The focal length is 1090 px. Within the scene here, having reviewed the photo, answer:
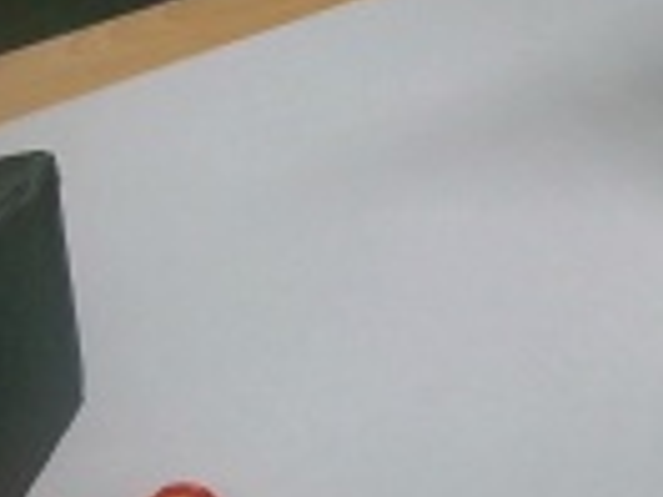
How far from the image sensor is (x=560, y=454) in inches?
11.92

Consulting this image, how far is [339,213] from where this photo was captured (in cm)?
38.4

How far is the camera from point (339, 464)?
0.988ft

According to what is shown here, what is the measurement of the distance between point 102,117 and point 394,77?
0.116 meters

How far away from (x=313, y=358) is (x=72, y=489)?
7.8cm

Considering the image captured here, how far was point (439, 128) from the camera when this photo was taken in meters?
0.422

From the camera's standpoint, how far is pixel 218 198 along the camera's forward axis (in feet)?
1.281

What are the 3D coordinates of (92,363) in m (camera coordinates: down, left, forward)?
(0.034, 0.069, 0.331)

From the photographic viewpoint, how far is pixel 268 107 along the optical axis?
432 millimetres

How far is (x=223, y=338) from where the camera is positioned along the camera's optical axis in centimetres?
33.8

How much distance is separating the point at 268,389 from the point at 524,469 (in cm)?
7.8

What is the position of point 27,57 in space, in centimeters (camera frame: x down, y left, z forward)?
(-8.2, 13.0, 49.1)

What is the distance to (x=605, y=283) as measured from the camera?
35.5 cm

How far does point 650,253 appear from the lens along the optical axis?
366 millimetres

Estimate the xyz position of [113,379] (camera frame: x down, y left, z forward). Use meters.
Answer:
(0.038, 0.062, 0.326)

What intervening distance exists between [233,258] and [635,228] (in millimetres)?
140

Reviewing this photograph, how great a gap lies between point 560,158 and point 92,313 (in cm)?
17.9
